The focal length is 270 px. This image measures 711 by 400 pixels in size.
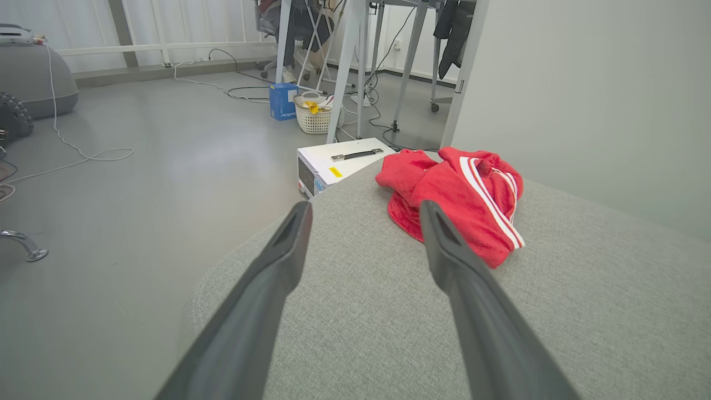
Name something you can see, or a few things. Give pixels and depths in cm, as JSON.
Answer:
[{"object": "garment", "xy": [455, 194], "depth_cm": 26.9}, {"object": "basket", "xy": [314, 113], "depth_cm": 125.6}]

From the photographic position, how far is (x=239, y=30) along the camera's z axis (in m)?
2.350

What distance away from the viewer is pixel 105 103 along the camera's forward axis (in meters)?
1.562

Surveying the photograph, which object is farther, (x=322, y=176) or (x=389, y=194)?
(x=322, y=176)

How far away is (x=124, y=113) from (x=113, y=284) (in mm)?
1268

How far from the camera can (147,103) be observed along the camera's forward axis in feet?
5.277

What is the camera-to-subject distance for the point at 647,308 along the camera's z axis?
226 mm

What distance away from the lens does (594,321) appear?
0.215m

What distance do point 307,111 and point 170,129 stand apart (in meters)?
0.713

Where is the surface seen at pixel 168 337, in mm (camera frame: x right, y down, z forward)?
(-387, 303, 543)

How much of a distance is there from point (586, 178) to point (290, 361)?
66.9cm

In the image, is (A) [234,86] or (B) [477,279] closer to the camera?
(B) [477,279]

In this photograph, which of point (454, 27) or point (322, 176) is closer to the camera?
point (322, 176)

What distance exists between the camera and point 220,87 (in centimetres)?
199.8

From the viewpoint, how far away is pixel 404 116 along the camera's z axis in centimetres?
172.2

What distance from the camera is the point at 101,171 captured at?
100.1 centimetres

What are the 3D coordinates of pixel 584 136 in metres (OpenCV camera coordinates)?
(0.467, -0.110, 0.539)

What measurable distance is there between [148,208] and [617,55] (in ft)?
4.052
